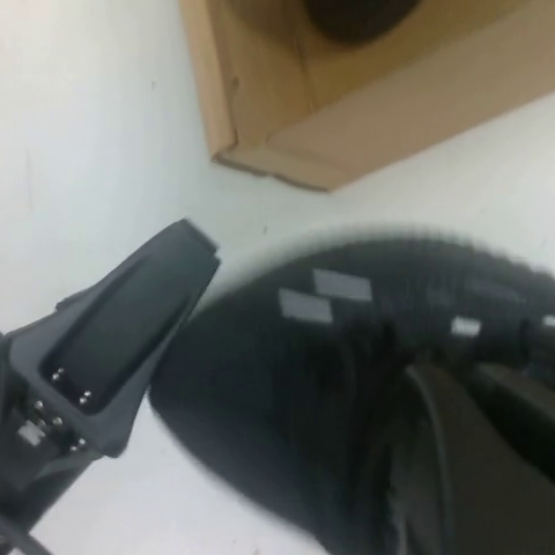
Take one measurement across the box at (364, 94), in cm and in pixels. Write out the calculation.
Physical size ≈ 19.6 cm
Edge pixels: (199, 94), (542, 94)
Size in the image = 542 - 199 = 343 px
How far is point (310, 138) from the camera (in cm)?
38.4
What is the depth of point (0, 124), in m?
0.801
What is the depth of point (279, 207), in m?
0.533
